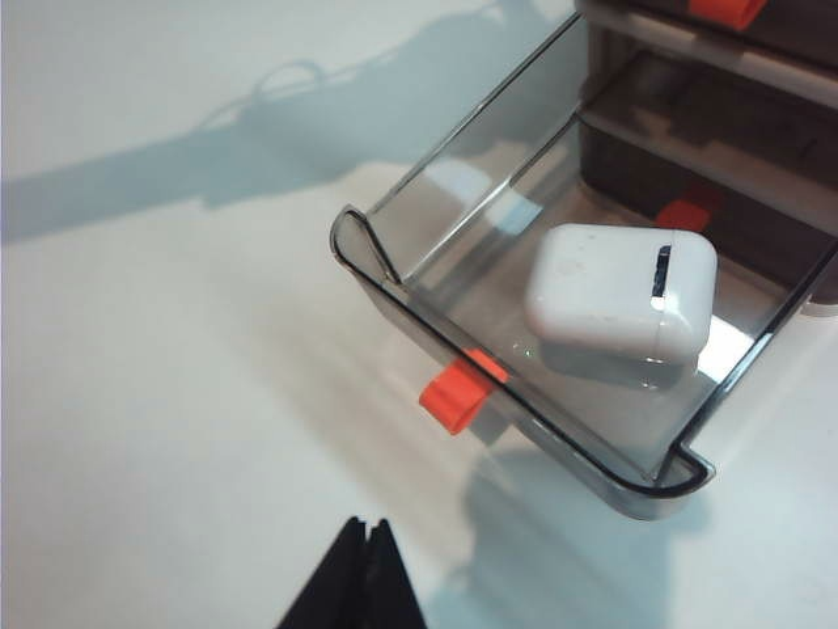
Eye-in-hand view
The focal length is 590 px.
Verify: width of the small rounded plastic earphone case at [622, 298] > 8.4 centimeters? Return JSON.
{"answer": false}
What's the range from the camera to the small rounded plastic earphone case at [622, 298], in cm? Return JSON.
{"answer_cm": 17.8}
